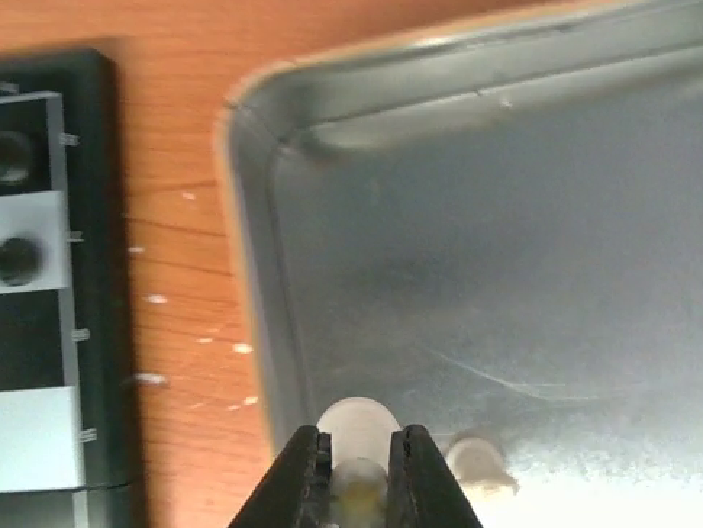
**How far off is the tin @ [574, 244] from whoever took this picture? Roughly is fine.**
It's 18 cm away.

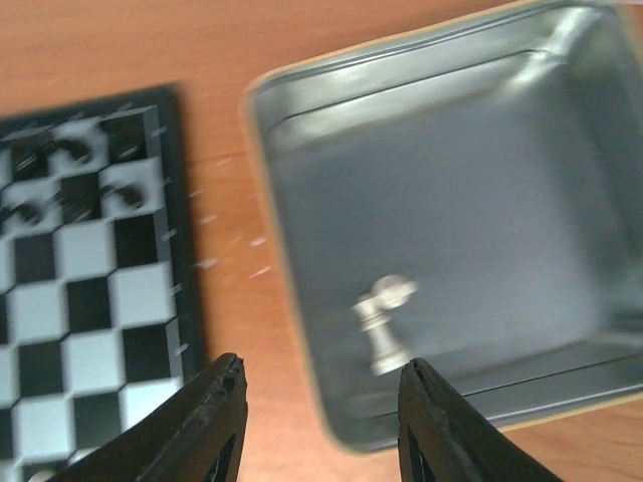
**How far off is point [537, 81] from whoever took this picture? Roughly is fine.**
It's 23 cm away.

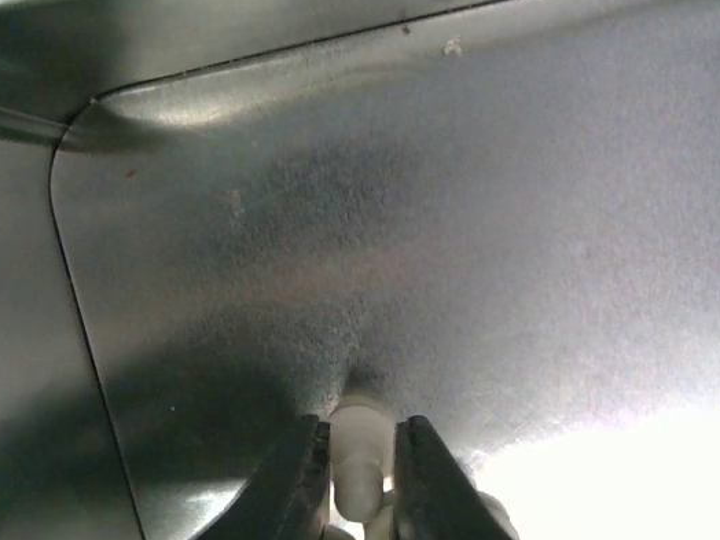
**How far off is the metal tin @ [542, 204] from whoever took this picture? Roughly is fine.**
It's 10 cm away.

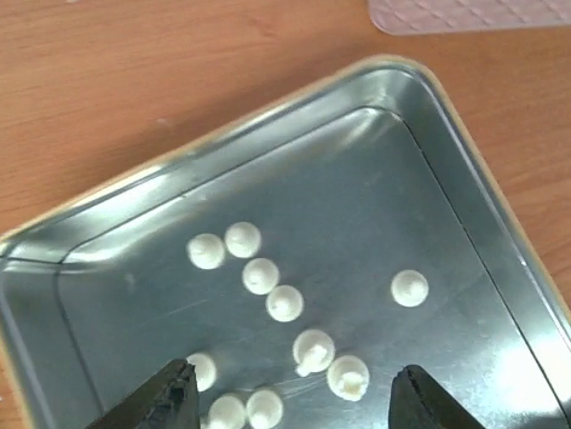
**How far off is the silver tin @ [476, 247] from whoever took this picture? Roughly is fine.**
It's 21 cm away.

